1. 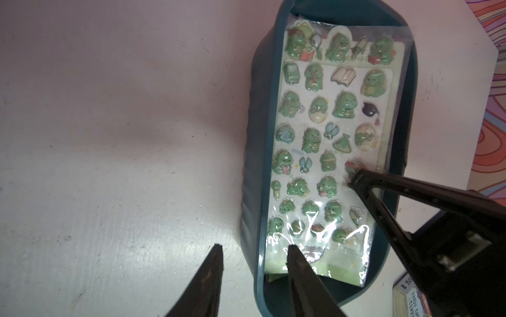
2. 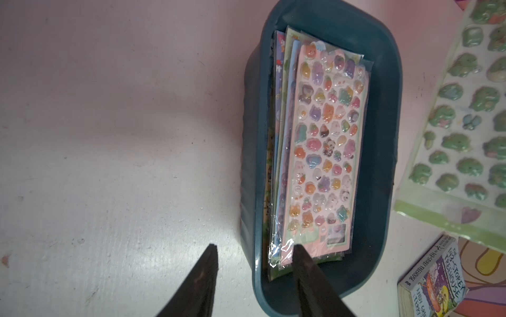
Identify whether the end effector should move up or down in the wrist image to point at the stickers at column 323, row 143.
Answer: Up.
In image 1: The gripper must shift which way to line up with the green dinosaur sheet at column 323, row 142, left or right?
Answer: Right.
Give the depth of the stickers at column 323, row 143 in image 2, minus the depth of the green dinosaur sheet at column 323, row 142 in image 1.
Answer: 2.9 centimetres.
